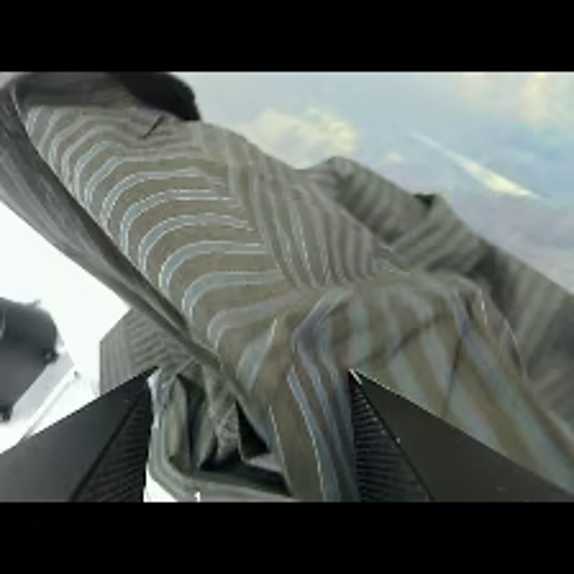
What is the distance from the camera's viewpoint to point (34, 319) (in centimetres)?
74.4

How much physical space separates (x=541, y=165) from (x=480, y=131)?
0.06 meters

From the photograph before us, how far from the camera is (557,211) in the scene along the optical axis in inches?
16.75

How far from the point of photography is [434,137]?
0.51 meters

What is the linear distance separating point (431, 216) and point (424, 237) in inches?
0.68

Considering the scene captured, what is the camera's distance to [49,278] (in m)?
0.81

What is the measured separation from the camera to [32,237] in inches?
34.11

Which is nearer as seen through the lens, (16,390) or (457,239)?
(457,239)

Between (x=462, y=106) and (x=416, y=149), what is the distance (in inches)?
1.95

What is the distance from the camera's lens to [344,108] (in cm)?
57.7

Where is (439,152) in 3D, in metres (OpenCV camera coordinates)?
(0.162, -0.140, 0.499)

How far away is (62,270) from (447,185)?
0.52 meters

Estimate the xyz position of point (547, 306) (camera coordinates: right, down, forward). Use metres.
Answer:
(0.196, -0.007, 0.388)

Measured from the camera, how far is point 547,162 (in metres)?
0.44

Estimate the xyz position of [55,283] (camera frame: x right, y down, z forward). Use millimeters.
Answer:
(-262, -46, 794)

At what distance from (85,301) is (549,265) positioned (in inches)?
20.89

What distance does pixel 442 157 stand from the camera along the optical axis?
496 mm

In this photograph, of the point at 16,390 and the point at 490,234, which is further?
the point at 16,390

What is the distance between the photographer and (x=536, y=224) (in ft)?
1.42

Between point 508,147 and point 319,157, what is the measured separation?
17.9cm

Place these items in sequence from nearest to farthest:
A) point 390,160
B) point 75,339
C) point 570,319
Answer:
point 570,319, point 390,160, point 75,339

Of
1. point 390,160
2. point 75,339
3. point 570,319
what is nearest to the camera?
point 570,319

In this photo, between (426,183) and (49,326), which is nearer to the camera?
(426,183)
